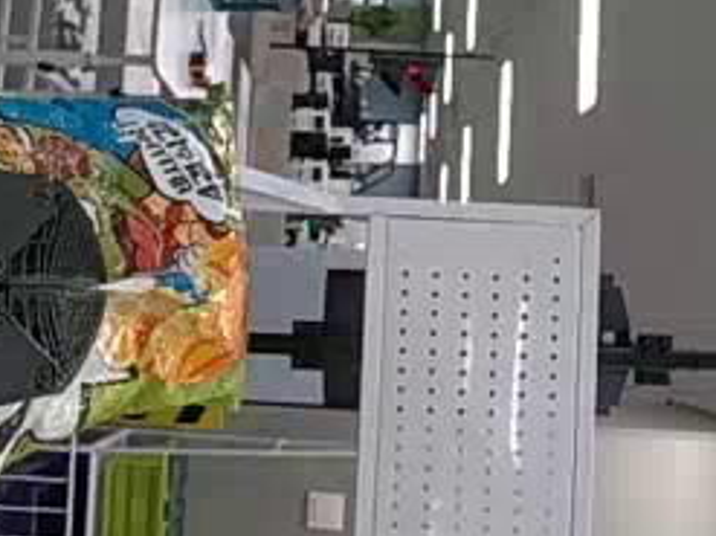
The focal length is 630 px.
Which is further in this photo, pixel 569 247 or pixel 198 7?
pixel 198 7

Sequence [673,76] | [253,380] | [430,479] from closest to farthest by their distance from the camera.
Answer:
[430,479] < [253,380] < [673,76]

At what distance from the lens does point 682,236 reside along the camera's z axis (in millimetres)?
2868

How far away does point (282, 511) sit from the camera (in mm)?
2152

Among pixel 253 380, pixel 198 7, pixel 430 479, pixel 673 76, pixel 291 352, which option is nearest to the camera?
pixel 430 479

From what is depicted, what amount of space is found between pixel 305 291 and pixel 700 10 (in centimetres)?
221.6

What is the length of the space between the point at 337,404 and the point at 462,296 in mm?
1094

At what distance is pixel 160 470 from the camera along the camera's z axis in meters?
1.840

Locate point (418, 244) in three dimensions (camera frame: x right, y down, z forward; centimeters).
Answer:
(5.0, -1.9, 53.3)

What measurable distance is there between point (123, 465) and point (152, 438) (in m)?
0.267

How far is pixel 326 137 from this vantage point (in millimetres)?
8784

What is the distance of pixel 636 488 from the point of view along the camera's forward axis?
2.157 m

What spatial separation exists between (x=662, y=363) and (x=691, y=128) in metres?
1.859

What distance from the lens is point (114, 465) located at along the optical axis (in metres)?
1.845

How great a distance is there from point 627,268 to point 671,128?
0.711 m

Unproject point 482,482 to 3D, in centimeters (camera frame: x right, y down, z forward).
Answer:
(10.3, 18.0, 52.7)

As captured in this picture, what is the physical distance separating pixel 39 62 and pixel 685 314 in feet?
8.605

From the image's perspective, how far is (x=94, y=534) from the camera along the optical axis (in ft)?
5.931

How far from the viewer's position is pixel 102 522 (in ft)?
6.000

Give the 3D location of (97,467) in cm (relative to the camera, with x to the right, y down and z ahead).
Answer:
(-77.4, 59.4, 179.2)

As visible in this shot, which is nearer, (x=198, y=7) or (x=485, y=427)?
(x=485, y=427)

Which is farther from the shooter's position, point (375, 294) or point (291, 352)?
point (291, 352)

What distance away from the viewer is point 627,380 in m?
1.493
